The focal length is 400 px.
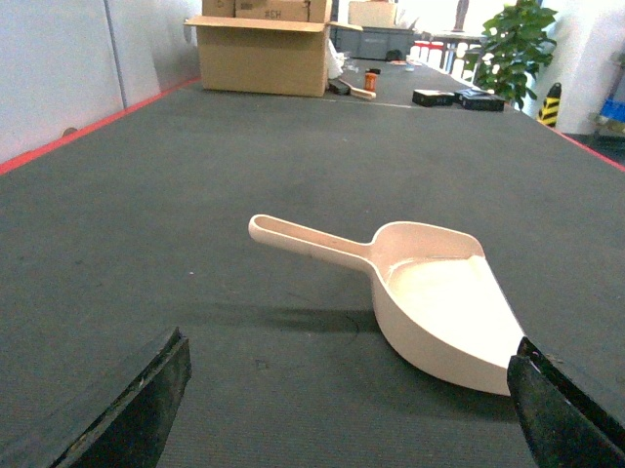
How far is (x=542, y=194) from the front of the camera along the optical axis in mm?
734

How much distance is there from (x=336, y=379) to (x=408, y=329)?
76 millimetres

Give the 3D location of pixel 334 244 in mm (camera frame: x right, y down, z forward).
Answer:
(13, 0, 413)

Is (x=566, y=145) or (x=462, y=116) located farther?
(x=462, y=116)

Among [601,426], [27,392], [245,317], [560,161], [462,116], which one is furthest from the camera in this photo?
[462,116]

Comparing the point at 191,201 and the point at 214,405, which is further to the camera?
the point at 191,201

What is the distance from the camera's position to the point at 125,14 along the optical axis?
3.751 feet

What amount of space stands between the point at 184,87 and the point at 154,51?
248mm

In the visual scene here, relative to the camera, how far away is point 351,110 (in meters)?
1.30

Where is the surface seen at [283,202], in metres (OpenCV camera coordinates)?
(-0.063, -0.069, 0.651)

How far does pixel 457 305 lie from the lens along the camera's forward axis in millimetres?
423

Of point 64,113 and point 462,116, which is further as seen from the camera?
point 462,116

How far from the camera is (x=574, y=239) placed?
578 millimetres

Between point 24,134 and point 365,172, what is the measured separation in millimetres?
709

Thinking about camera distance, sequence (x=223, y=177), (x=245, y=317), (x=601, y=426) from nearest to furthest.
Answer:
1. (x=601, y=426)
2. (x=245, y=317)
3. (x=223, y=177)

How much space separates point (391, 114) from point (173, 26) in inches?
35.21

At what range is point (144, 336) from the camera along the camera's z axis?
0.37 m

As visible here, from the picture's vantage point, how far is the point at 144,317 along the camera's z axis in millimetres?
390

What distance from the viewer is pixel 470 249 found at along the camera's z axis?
502 mm

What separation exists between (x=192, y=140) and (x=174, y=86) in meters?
0.75

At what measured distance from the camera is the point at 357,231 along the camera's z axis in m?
0.56

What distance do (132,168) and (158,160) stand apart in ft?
0.21

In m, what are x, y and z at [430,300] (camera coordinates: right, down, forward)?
(0.117, 0.062, 0.427)
